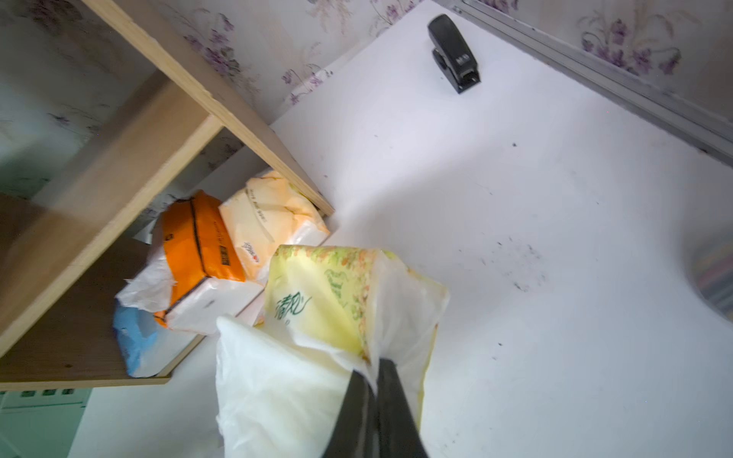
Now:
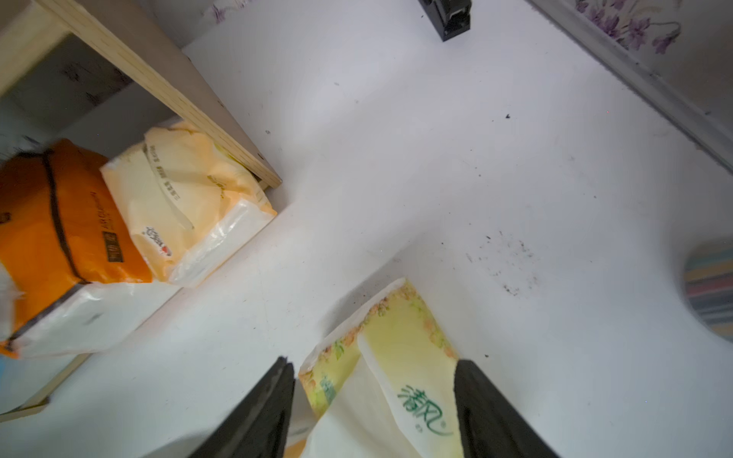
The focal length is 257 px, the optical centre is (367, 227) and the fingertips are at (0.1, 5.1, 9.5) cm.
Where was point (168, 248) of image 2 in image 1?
[257, 257]
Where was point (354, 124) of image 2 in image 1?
[389, 164]
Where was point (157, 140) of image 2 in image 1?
[253, 185]
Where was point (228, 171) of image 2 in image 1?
[298, 202]
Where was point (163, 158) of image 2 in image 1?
[257, 196]
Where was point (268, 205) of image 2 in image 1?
[324, 226]
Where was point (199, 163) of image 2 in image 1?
[279, 199]
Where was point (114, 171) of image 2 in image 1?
[227, 207]
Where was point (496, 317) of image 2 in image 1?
[508, 310]
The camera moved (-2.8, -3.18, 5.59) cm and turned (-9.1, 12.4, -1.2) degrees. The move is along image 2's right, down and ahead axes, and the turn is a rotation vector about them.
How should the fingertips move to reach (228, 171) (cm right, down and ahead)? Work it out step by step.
Same point in image 1: (298, 202)
Lens distortion: small, but non-square pixels can throw off triangulation
Depth by eye ~ 20.5 cm
Right of the camera ~ -11.1 cm
Down from the camera ~ -4.2 cm
Offset = (right, down, depth) - fingertips = (-11.1, -4.2, 20.5) - (0.1, 5.1, 9.5) = (-11.2, -9.3, 11.0) cm
Between the fingers? no
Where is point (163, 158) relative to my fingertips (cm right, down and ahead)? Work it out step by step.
Same point in image 1: (257, 196)
Lens distortion: small
Without the rotation = (257, 196) rotated by (9.1, -12.4, 1.2) degrees = (179, 143)
Parallax in x = 179 - 163 = 16 px
Pixels from centre = 179 - 367 = -188 px
Depth = (focal length * move right - pixels from centre * move ahead) / parallax = (257 * (-2.8) - (-188) * 5.59) / 16 = (-719.6 - (-1050.92)) / 16 = 331.32 / 16 = 20.7 cm
Right of the camera ~ -16.5 cm
Down from the camera ~ -5.2 cm
Offset = (right, down, depth) - fingertips = (-16.5, -5.2, 20.7) - (0.1, 5.1, 9.5) = (-16.6, -10.3, 11.2) cm
Between the fingers? no
